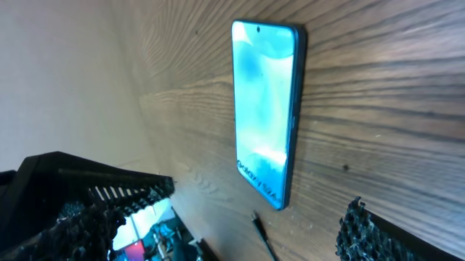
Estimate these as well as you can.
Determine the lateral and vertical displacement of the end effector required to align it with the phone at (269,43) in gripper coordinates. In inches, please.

right by 1.0 inches and up by 2.3 inches

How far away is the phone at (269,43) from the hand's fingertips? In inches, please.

4.7 inches

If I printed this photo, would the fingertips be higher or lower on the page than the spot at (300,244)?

higher

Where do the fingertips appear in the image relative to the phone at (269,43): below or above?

below

